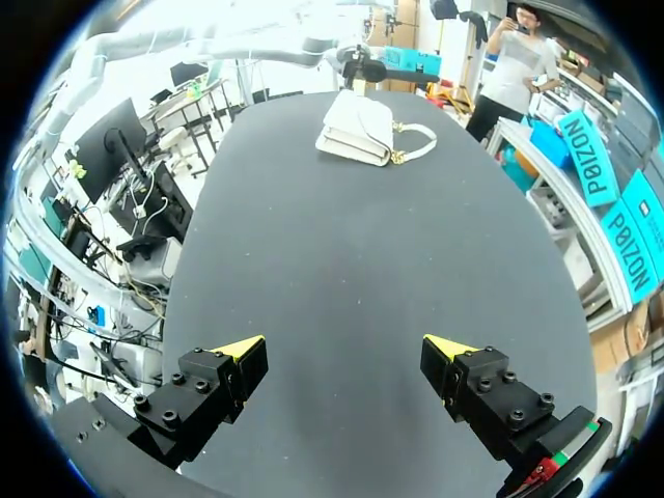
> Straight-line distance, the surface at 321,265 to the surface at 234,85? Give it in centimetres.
327.1 centimetres
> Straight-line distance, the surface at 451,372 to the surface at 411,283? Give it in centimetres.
18.9 centimetres
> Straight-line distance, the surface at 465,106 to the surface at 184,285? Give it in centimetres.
389.5 centimetres
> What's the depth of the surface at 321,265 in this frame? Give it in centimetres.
27.3 centimetres
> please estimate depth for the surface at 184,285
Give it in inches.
10.0 inches
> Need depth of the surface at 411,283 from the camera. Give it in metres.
0.258 metres
